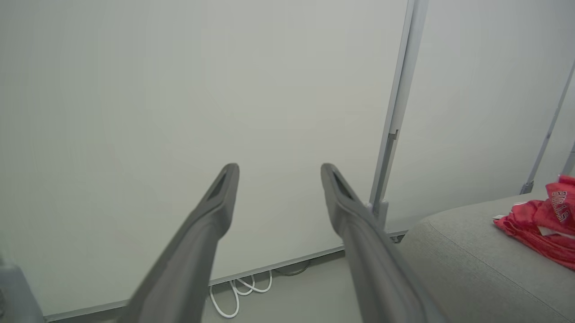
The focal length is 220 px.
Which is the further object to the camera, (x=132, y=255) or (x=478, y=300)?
(x=132, y=255)

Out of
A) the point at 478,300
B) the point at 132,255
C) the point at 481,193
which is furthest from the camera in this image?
the point at 481,193

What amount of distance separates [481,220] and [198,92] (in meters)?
0.680

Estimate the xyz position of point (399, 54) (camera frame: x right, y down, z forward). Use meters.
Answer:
(0.317, -0.279, 0.612)

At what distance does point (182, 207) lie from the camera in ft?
1.693

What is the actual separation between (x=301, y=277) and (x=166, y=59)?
73.0 cm

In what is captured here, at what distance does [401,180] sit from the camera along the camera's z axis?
2.585ft

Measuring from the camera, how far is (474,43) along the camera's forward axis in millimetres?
694

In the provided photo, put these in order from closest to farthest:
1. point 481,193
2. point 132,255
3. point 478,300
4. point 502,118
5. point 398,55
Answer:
1. point 478,300
2. point 132,255
3. point 398,55
4. point 502,118
5. point 481,193

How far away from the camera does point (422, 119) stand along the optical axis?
28.65 inches

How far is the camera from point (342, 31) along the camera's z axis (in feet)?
1.728

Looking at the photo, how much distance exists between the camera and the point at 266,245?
25.50 inches

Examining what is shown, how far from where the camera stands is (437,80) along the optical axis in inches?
27.41

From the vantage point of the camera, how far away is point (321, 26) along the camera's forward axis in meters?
0.504

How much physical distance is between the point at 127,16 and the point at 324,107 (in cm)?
44.5

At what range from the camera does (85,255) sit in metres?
0.467

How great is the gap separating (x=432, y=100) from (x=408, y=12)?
0.947 feet

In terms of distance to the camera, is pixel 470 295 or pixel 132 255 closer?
pixel 470 295

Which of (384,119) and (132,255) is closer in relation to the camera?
(132,255)

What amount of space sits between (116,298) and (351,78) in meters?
0.818

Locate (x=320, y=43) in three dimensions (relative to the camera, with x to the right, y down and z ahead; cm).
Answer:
(8.0, -26.1, 51.6)

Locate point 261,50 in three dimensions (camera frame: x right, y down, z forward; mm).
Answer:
(-52, -223, 472)

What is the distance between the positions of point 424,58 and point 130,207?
34.34 inches
